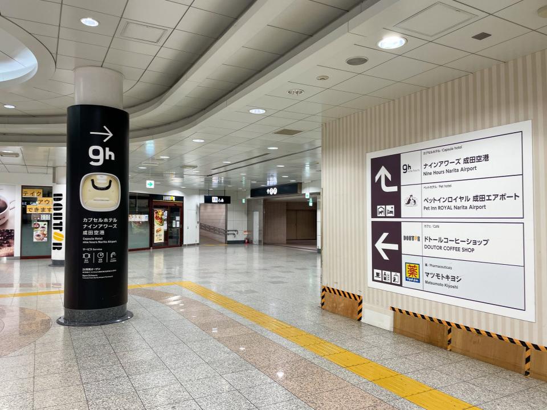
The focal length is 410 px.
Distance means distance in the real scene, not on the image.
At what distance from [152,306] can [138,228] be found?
1418 cm

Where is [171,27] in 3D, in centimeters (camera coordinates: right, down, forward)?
(-123, -215, 496)

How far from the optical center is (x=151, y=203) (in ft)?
73.6

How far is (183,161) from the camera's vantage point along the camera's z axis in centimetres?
1358

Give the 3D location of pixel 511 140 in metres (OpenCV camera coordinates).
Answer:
(2.79, -0.75, 4.82)

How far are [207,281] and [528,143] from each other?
857cm

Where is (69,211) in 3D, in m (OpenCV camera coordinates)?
(-3.22, 0.10, 6.49)

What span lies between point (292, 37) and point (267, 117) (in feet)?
8.96

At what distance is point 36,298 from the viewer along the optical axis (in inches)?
343

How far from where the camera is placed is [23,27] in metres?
5.03

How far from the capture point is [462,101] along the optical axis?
17.8 feet

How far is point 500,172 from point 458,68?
1394 mm

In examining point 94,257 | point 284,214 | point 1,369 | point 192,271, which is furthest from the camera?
point 284,214

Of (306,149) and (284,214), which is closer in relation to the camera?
(306,149)

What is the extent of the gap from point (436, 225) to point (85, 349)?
4972 millimetres

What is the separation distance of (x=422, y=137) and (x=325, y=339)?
3.24 m

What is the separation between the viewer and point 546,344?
4434 mm

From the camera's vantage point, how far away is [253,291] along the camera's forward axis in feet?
31.9

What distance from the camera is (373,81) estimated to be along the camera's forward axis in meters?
5.68

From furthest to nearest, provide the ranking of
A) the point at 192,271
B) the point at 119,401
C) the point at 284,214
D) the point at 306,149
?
the point at 284,214 > the point at 192,271 > the point at 306,149 > the point at 119,401

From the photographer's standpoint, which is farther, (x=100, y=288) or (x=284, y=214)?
(x=284, y=214)

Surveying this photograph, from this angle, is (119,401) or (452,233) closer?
(119,401)

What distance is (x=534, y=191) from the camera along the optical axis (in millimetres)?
4582
